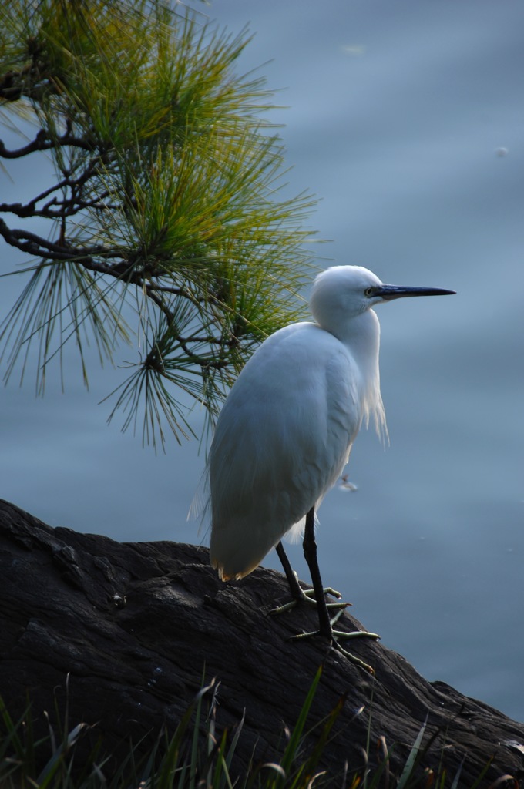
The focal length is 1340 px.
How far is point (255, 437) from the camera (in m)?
1.331
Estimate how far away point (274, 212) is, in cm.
141.1
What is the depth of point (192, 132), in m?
1.438
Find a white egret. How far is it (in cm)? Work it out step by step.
Location: (297, 427)
Endpoints: (233, 579), (363, 269)
Apparent size = √((363 - 233)² + (579 - 269)²) = 336 px
Real size ≈ 34.0 cm
Distance from the camera = focal length · real size / apparent size = 1340 · 34.0 / 336 = 135.6 cm
